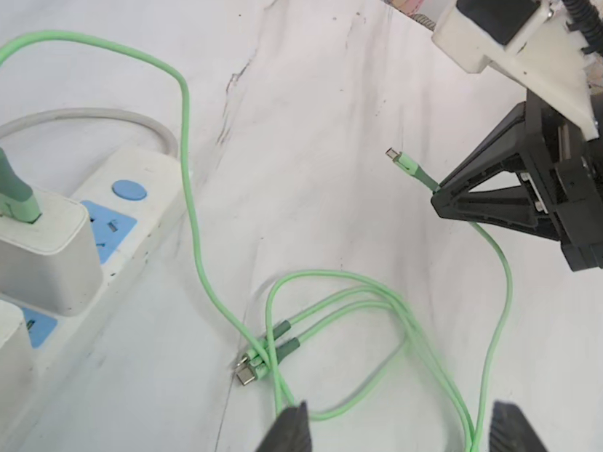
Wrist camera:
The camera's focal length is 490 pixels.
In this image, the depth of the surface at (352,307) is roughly 0.338 meters.
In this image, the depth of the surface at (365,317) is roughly 0.337 meters.
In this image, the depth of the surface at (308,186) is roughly 0.400 meters.
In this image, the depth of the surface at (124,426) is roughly 0.280 meters.
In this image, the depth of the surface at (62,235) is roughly 0.235 meters.
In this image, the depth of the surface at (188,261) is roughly 0.341 meters.
